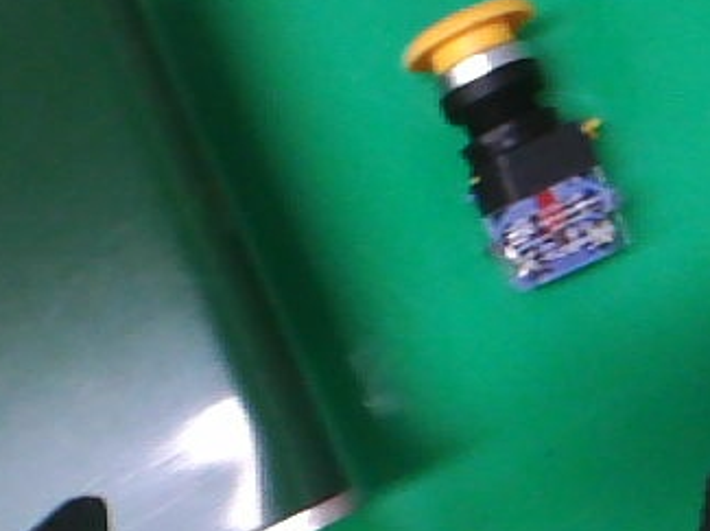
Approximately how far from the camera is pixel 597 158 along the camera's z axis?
0.949ft

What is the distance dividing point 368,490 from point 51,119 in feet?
0.434

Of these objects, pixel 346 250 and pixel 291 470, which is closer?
pixel 291 470

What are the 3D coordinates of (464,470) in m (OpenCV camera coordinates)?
(0.031, 0.058, 0.303)

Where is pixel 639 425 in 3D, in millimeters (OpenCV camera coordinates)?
(81, 45, 302)

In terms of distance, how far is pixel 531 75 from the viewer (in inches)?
11.46

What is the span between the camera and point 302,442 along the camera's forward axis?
0.244 meters

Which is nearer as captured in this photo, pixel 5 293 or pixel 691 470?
pixel 5 293

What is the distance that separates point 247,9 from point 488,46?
80mm

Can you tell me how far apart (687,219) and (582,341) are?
0.047m

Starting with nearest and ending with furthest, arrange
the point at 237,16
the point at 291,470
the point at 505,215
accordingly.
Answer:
the point at 291,470, the point at 505,215, the point at 237,16

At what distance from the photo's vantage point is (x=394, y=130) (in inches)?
12.55

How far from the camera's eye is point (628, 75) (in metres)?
0.317

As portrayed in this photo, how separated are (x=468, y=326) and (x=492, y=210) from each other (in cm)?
3.9

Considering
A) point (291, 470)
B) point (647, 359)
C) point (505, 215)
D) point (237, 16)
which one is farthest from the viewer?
point (237, 16)

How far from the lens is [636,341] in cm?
30.5

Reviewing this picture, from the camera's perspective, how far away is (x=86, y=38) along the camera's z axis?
0.259m

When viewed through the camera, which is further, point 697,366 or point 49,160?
point 697,366

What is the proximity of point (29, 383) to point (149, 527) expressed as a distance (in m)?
0.043

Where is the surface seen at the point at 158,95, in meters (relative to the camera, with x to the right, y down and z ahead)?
(-0.047, -0.041, 0.259)

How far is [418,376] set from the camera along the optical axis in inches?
12.11

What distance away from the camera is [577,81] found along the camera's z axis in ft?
1.042

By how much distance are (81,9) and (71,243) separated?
0.056 m
